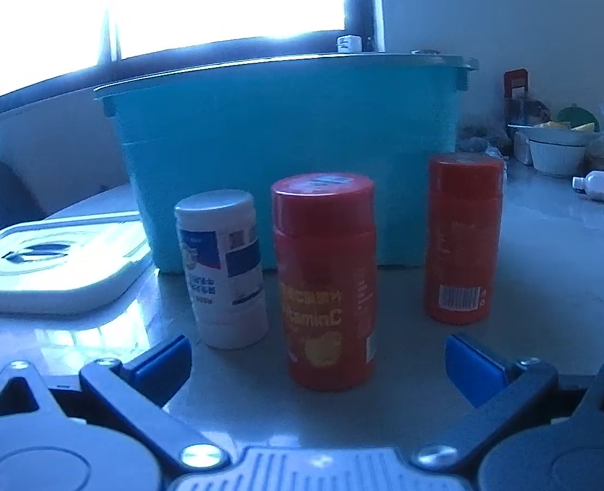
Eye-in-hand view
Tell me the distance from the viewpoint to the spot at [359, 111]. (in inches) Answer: about 10.8 inches
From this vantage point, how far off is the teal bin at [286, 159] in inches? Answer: about 11.7 inches
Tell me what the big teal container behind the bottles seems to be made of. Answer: It seems to be made of plastic.
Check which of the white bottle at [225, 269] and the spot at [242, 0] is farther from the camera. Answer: the spot at [242, 0]
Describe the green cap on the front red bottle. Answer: The cap is red, not green.
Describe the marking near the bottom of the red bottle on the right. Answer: It has a white barcode label with dark vertical lines.
